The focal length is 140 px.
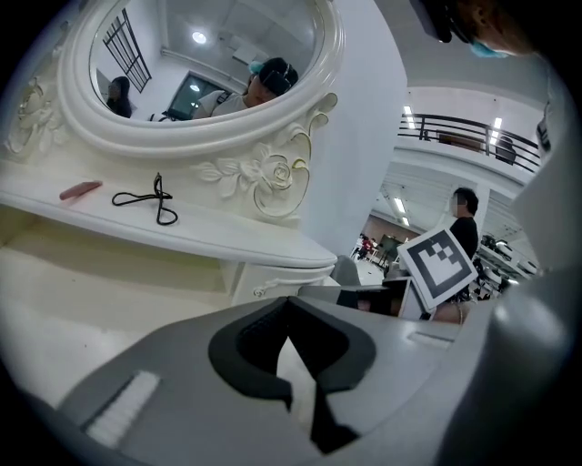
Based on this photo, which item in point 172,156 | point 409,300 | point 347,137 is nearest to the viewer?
point 409,300

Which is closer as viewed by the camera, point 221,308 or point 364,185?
point 221,308

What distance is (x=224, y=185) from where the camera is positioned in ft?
0.68

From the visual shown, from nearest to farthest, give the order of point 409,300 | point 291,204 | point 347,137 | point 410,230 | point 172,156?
point 409,300
point 172,156
point 291,204
point 347,137
point 410,230

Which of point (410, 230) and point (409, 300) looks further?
point (410, 230)

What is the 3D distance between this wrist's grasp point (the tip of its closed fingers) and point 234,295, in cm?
10.8

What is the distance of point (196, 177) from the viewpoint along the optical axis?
17.9 centimetres

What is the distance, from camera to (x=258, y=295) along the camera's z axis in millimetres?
174

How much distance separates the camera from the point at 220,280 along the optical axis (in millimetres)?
195

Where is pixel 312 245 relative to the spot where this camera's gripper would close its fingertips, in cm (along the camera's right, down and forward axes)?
(3.6, -2.7, 15.5)

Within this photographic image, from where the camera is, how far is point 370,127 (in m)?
0.38

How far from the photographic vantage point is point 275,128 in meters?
0.20

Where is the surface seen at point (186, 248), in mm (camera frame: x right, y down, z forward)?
(-88, 14, 102)

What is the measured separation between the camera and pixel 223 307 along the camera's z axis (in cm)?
15.5

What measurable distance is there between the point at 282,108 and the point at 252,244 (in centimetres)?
22.5

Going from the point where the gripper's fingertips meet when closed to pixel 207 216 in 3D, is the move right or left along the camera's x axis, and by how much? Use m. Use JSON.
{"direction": "left", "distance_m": 0.124}

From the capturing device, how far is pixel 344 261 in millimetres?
562

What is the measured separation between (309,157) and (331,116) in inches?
6.14

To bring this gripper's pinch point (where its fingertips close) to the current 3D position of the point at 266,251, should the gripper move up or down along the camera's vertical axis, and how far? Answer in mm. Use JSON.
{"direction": "up", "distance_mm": 30}

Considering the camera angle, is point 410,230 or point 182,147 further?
point 410,230

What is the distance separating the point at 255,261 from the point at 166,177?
180mm

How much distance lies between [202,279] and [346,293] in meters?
0.20

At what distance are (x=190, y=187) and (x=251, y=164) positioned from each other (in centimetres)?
10.6

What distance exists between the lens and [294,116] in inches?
8.03

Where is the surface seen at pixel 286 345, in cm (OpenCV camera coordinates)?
(-0.4, 14.4, 14.4)

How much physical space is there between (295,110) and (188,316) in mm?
342

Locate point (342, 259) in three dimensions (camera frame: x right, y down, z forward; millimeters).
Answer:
(224, 120, 557)
